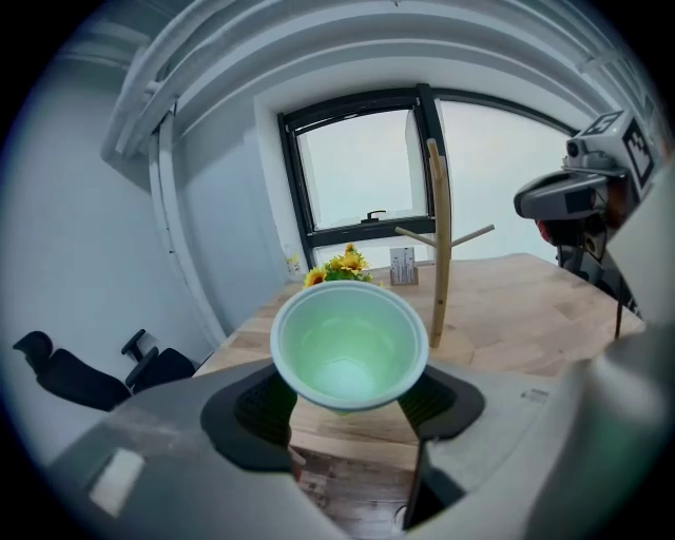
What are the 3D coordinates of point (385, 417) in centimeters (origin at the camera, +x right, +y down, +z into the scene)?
(6.9, 22.3, 19.0)

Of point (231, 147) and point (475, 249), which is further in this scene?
point (475, 249)

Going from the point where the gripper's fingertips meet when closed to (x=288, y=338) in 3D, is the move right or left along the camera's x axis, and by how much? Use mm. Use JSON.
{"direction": "left", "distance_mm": 40}

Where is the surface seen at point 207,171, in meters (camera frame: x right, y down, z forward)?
(-0.872, -0.663, 0.749)

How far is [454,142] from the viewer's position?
0.678 metres

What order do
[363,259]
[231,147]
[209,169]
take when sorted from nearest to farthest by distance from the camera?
[363,259] < [231,147] < [209,169]

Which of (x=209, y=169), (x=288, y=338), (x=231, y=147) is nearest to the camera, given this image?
(x=288, y=338)

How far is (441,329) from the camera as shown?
261 millimetres

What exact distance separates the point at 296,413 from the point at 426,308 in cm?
40.5

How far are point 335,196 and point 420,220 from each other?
22.43 inches

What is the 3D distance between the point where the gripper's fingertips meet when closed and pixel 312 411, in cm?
22.1

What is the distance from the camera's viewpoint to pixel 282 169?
33.34 inches

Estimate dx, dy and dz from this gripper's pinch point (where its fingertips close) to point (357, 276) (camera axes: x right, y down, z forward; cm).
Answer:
(3.4, -4.3, 30.3)

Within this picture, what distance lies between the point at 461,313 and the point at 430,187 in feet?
2.637

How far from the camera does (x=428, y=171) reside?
0.781 meters

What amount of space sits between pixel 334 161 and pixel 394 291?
0.906 m

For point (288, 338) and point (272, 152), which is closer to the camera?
point (288, 338)

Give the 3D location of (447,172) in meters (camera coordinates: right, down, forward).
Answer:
(0.608, -0.573, 0.716)

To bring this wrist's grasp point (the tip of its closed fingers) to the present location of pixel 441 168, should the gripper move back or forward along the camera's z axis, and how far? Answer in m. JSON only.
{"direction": "forward", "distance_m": 0.052}

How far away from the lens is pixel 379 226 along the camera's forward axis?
0.977 meters

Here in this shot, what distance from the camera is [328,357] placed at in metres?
0.108

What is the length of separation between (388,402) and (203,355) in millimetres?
1789

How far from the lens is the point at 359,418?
0.649ft

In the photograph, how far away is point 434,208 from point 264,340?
108.5 centimetres

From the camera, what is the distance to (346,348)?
0.355 feet

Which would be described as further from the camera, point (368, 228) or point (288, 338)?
point (368, 228)

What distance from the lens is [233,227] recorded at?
851mm
